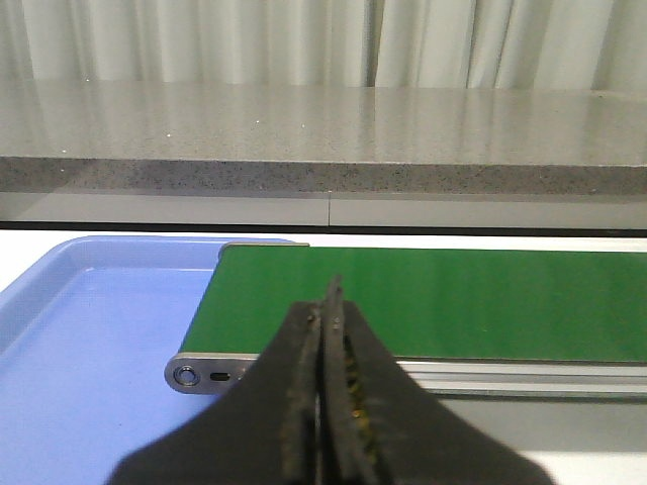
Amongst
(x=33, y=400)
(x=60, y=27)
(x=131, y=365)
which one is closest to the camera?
(x=33, y=400)

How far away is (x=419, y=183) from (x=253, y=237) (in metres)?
0.21

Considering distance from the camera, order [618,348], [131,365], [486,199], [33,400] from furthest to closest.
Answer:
[486,199] > [131,365] > [33,400] > [618,348]

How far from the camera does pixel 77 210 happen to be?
2.027ft

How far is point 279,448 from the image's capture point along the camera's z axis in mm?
62

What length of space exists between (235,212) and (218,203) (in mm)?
23

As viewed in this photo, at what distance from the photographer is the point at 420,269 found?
407 millimetres

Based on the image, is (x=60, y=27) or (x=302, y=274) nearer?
(x=302, y=274)

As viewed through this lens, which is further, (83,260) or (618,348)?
(83,260)

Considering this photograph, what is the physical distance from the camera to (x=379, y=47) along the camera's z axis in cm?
104.1

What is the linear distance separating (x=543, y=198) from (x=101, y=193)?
0.54 meters

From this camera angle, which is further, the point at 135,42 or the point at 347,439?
the point at 135,42

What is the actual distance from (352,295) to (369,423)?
11.93 inches

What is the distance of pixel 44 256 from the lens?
0.49m

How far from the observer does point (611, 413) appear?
1.161 feet

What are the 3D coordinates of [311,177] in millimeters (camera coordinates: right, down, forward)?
(-15, -51, 593)

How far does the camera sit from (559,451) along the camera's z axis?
32.7cm

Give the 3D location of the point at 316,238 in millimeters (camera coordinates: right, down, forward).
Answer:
(-9, 23, 614)

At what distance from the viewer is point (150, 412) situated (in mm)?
347

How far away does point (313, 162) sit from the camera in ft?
1.92

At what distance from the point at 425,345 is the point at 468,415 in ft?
0.27

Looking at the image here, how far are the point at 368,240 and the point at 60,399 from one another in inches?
14.39

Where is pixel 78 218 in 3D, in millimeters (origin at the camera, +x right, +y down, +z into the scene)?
(-307, -2, 624)
